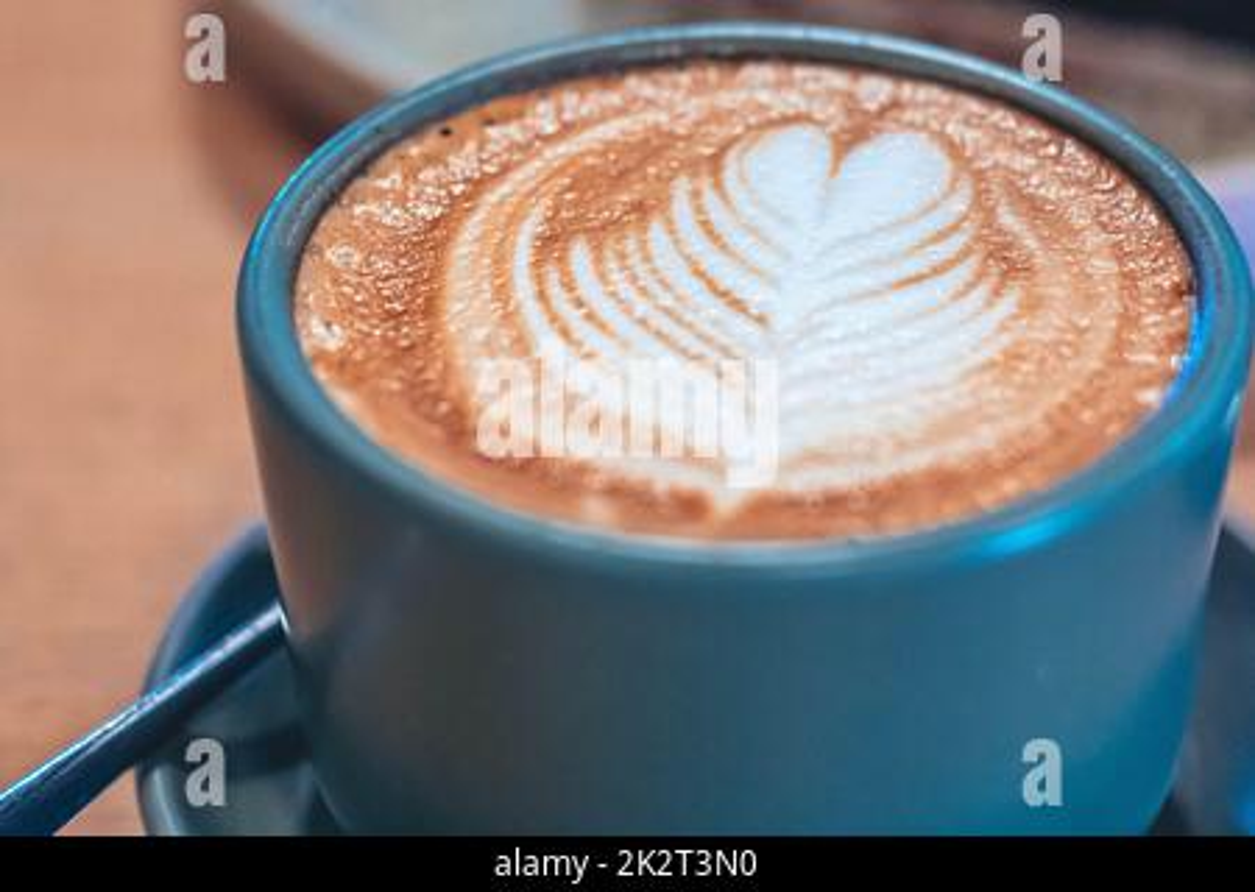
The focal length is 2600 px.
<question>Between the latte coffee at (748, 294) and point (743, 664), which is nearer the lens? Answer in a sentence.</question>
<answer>In the comparison between point (743, 664) and the latte coffee at (748, 294), the closer to the camera is point (743, 664).</answer>
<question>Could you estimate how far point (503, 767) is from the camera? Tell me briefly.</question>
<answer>The depth of point (503, 767) is 22.5 cm.</answer>
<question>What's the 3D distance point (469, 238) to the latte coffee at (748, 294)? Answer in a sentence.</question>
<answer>As the crow flies, point (469, 238) to the latte coffee at (748, 294) is 3.0 cm.</answer>
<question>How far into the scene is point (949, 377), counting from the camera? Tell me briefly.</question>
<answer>The depth of point (949, 377) is 23.6 cm.</answer>
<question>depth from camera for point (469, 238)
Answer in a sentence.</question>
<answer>By my estimate, point (469, 238) is 25.8 cm from the camera.</answer>
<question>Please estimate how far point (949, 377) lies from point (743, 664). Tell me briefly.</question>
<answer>Between point (949, 377) and point (743, 664), the distance is 3.9 cm.</answer>
